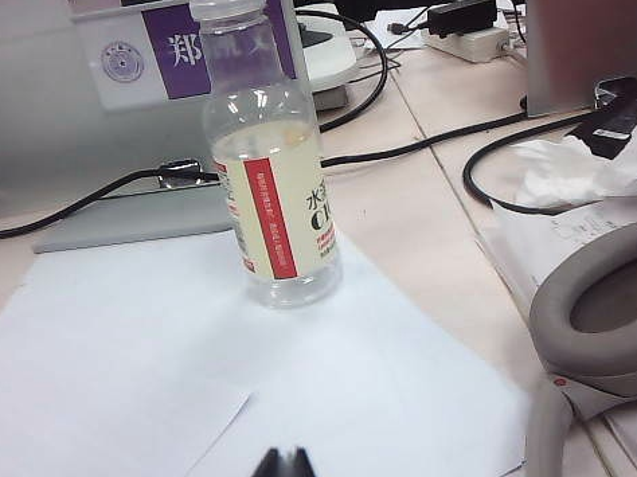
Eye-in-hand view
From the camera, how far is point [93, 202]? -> Approximately 601mm.
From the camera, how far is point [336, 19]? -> Approximately 869mm.
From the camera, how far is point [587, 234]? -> Approximately 397mm.
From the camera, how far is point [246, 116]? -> Approximately 341mm.
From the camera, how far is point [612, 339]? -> Approximately 254mm.
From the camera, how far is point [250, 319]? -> Approximately 397mm.
